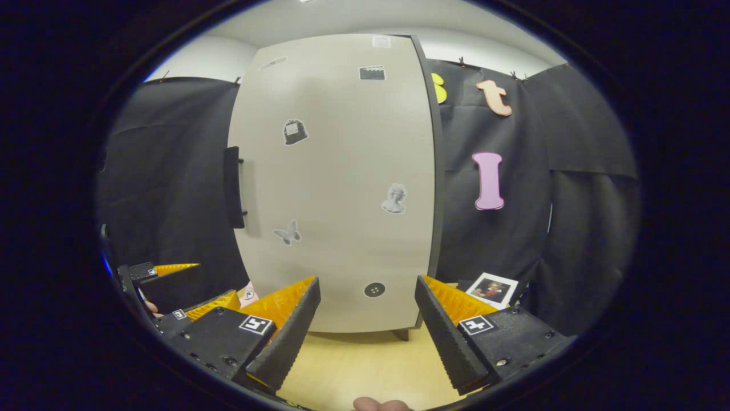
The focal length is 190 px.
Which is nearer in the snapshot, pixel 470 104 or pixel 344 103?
pixel 344 103

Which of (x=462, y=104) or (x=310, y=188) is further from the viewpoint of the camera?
(x=462, y=104)

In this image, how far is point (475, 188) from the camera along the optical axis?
738 millimetres

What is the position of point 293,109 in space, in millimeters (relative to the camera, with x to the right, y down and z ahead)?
(-113, -177, 228)

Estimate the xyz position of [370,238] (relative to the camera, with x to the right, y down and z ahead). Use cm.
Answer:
(0.7, 5.0, 28.4)

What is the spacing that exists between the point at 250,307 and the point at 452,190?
2.779 feet

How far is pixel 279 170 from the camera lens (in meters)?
0.250

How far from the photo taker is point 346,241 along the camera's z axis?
28.3 centimetres

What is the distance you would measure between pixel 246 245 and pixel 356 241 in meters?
0.202

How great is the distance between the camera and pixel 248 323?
60mm

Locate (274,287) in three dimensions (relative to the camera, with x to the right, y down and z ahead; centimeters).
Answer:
(-18.0, 17.1, 29.5)

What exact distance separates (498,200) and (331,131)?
83.1 cm

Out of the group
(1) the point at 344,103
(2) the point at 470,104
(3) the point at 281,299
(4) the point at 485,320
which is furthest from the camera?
(2) the point at 470,104

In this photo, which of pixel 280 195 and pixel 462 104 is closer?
pixel 280 195

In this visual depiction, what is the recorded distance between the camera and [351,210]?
0.272 metres

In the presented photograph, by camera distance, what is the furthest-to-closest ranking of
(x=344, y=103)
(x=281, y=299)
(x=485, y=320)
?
(x=344, y=103)
(x=281, y=299)
(x=485, y=320)

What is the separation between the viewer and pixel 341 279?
299 millimetres

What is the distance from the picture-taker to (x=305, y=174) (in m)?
0.255

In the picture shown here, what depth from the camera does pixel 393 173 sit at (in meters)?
0.263

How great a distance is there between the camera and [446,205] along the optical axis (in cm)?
78.1

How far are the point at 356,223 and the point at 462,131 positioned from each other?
79.3 cm

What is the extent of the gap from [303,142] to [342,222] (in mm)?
149

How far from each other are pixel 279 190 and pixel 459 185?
0.757 m
